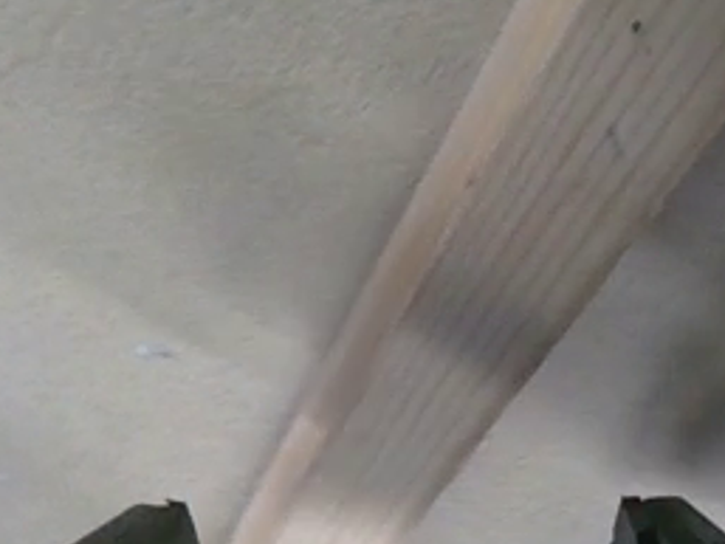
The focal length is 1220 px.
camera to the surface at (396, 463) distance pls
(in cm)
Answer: ~16.0 cm
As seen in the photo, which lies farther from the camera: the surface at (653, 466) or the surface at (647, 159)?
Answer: the surface at (653, 466)
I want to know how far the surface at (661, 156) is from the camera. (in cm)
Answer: ~11.7 cm
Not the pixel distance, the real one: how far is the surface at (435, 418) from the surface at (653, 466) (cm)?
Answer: ~2.9 cm
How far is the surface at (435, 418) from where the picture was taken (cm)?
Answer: ~15.2 cm
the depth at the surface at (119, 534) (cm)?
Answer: ~13.1 cm
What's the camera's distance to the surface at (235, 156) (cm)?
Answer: ~14.8 cm
